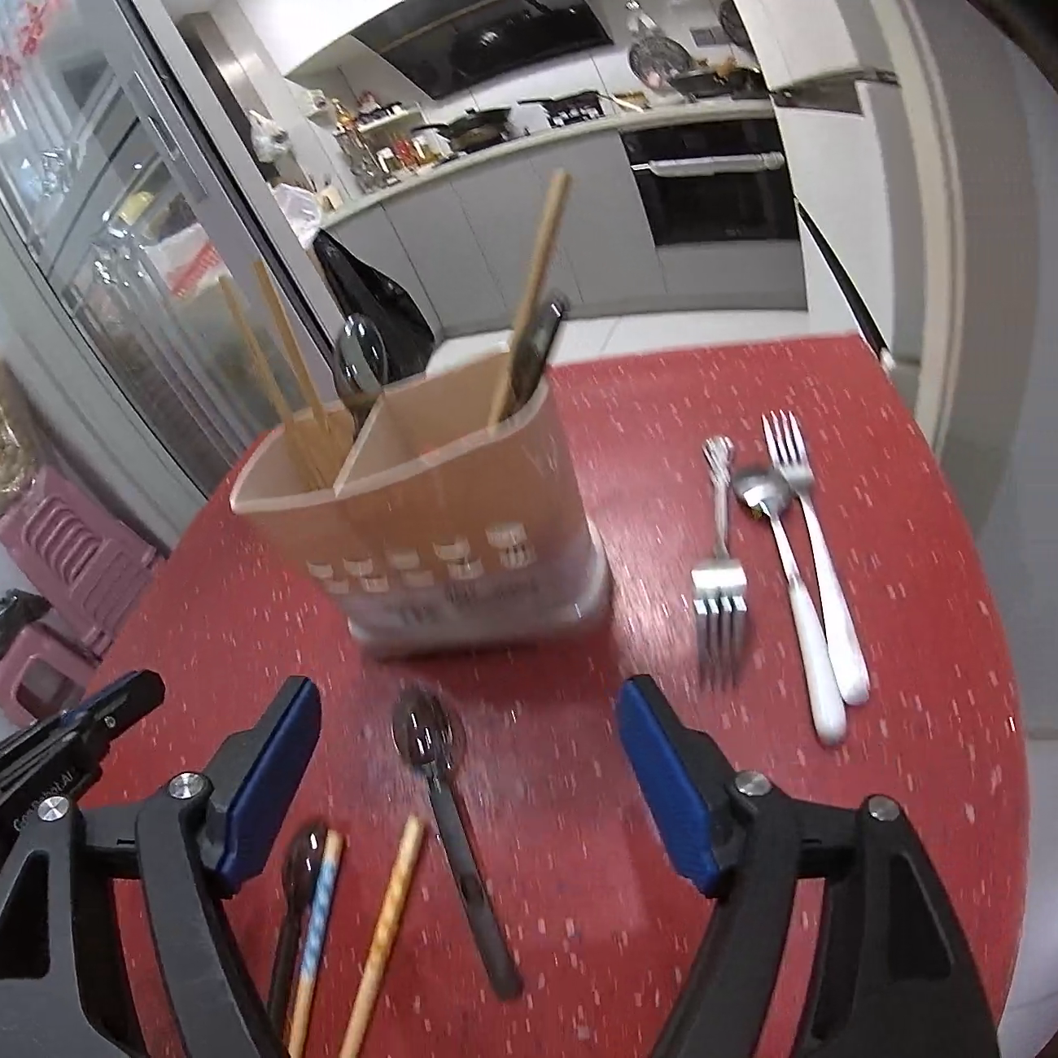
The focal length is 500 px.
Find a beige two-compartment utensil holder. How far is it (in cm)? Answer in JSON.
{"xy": [450, 534], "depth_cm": 21.0}
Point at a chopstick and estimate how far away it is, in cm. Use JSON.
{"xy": [396, 894], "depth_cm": 19.0}
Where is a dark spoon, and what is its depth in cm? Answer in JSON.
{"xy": [423, 736], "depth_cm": 24.0}
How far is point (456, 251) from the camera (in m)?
1.802
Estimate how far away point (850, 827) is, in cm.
6.1
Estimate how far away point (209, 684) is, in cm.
35.1
